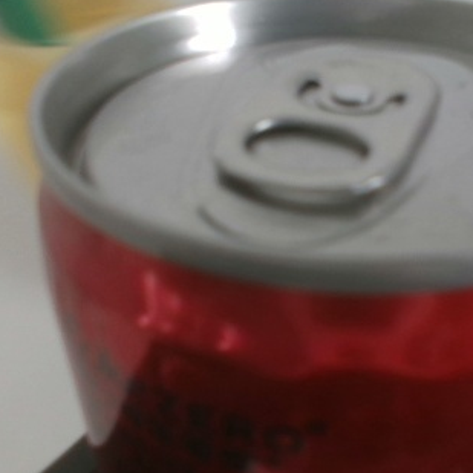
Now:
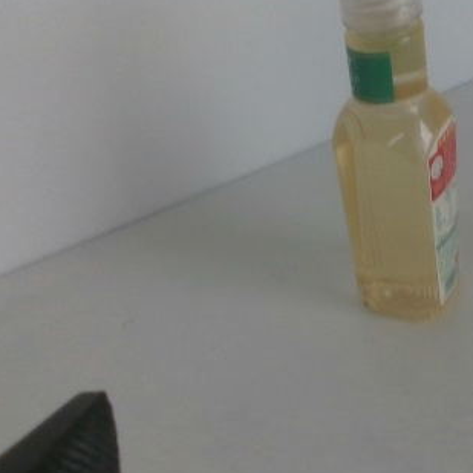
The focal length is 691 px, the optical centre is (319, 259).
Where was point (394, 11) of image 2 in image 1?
out of view
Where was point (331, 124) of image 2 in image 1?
out of view
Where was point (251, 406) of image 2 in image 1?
out of view
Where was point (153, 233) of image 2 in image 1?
out of view
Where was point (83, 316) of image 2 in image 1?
out of view
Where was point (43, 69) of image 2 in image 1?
out of view
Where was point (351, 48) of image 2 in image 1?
out of view
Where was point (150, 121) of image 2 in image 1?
out of view
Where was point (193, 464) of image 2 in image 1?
out of view
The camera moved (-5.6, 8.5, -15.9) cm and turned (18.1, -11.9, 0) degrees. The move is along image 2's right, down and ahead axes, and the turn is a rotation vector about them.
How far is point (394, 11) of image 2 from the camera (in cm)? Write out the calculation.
In image 1: out of view, so can't triangulate
Depth by eye ≈ 32.5 cm
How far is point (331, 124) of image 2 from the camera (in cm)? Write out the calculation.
In image 1: out of view, so can't triangulate
Depth by eye ≈ 62.0 cm
